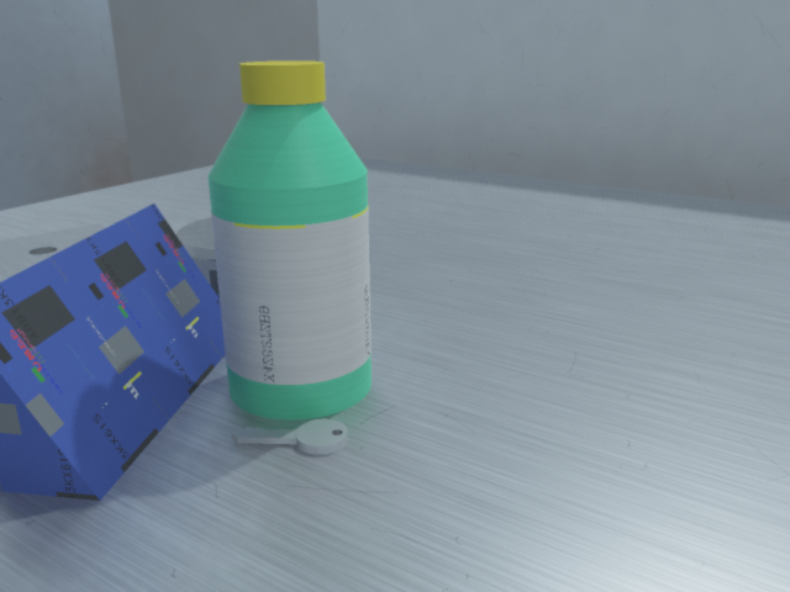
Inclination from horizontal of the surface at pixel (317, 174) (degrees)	57
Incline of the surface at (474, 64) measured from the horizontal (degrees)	90
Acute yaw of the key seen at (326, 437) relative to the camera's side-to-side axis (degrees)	12
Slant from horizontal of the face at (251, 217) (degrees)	90
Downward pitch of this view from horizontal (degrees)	21
